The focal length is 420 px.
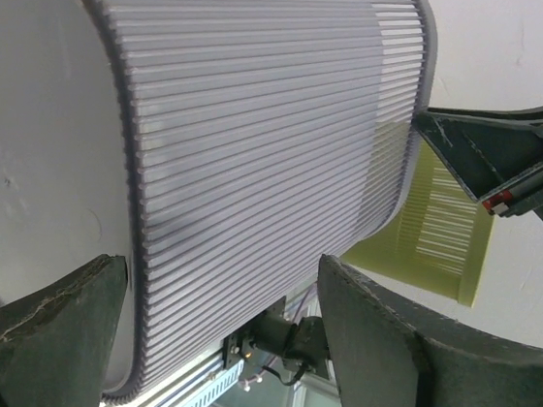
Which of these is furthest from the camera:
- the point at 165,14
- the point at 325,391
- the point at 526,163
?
the point at 325,391

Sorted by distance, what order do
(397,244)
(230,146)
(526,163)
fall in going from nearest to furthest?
(230,146), (526,163), (397,244)

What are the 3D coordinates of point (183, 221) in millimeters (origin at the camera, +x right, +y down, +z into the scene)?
(-34, 8, 158)

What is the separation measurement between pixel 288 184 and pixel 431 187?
1.406ft

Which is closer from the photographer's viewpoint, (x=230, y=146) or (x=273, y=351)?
(x=230, y=146)

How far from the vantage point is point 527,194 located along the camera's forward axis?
0.325 metres

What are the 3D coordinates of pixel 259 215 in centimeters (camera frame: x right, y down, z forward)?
(-0.7, 0.7, 20.2)

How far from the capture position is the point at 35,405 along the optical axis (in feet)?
0.246

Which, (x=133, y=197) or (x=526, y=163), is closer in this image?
(x=133, y=197)

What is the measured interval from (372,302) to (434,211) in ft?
1.724

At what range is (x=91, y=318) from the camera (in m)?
0.107

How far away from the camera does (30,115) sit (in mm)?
156

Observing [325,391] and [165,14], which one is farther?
[325,391]

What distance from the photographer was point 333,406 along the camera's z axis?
114.4cm

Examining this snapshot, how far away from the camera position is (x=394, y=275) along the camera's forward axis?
638 mm

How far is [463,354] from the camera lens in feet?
0.212

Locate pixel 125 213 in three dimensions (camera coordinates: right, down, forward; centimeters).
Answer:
(-5.1, 0.4, 14.3)

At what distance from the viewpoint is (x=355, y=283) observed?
113 millimetres

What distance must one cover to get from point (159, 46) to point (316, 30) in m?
0.107

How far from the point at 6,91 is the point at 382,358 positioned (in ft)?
0.542

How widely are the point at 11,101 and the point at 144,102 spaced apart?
70 mm

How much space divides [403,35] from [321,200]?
0.134m

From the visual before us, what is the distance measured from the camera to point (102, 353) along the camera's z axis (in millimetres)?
117
